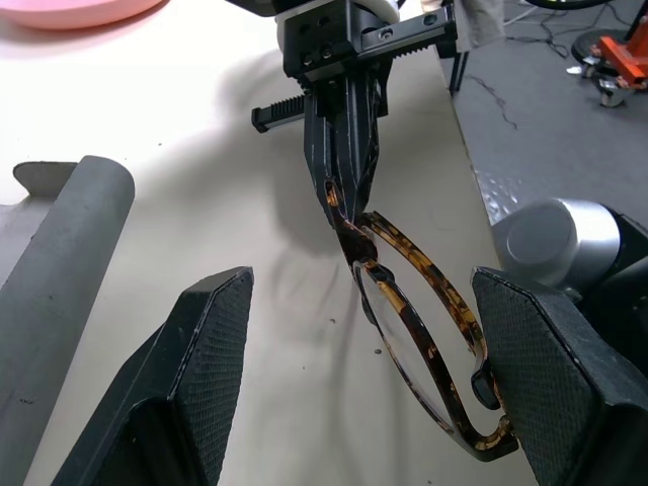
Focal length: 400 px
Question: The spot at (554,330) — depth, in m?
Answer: Around 0.068 metres.

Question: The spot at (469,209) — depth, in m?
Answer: Around 0.196 metres.

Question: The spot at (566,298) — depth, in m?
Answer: Around 0.075 metres.

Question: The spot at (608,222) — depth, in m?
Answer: Around 0.325 metres.

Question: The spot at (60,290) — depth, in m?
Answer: Around 0.150 metres.

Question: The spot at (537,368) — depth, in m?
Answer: Around 0.072 metres.

